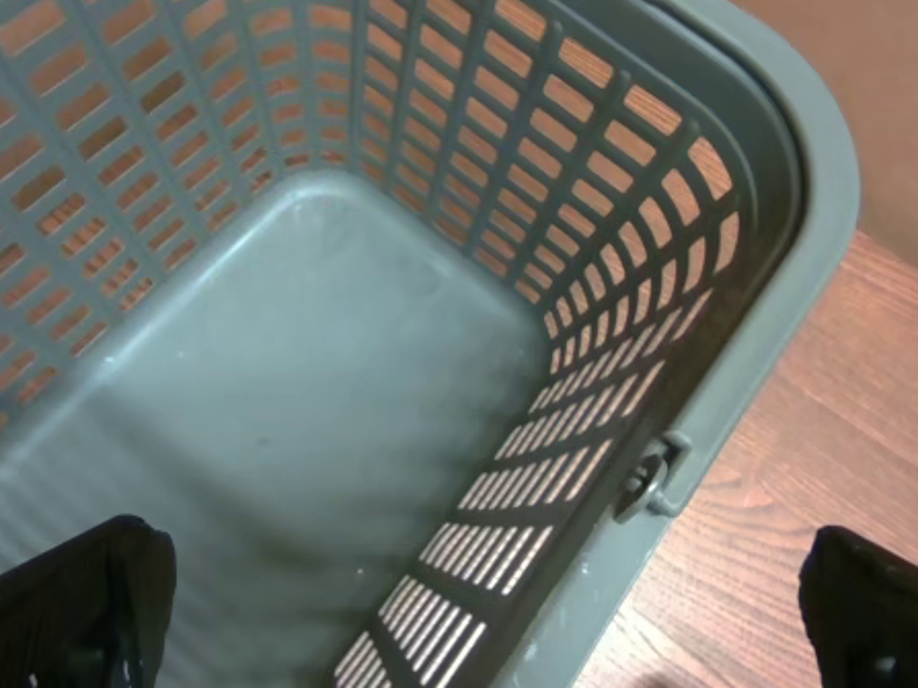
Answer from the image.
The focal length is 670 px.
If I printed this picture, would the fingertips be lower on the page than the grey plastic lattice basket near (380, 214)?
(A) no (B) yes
B
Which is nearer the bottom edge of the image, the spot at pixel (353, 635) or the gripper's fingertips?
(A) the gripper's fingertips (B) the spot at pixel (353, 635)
B
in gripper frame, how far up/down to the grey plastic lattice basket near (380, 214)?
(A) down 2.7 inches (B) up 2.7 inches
A
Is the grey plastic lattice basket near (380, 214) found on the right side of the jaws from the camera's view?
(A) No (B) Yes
A
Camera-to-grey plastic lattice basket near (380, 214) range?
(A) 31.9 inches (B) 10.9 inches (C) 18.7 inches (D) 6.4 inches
C
